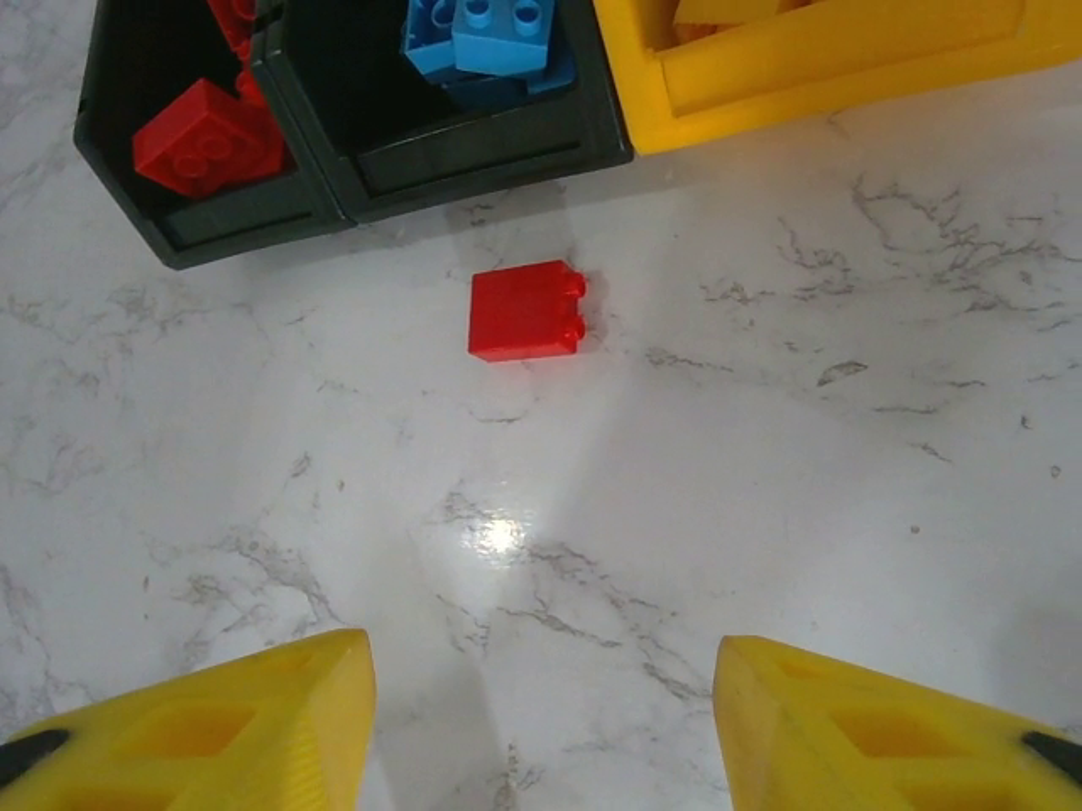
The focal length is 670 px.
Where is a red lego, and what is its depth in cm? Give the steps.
Pixel: (524, 308)
Endpoints: (470, 310), (577, 310)
Apparent size = 577 - 470 = 107 px
Real size ~ 4.1 cm
Depth = focal length * real size / apparent size = 670 * 4.1 / 107 = 25.7 cm
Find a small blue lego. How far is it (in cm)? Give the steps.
Pixel: (501, 34)
Endpoints: (453, 38), (548, 38)
Apparent size = 548 - 453 = 95 px
Real size ~ 3.1 cm
Depth = focal length * real size / apparent size = 670 * 3.1 / 95 = 21.9 cm
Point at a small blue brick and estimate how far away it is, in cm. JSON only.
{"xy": [430, 51], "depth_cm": 24.0}
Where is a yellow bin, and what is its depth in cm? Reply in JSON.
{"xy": [829, 54], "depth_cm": 18.4}
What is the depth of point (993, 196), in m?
0.19
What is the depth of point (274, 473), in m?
0.31
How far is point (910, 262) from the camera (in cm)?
20.0
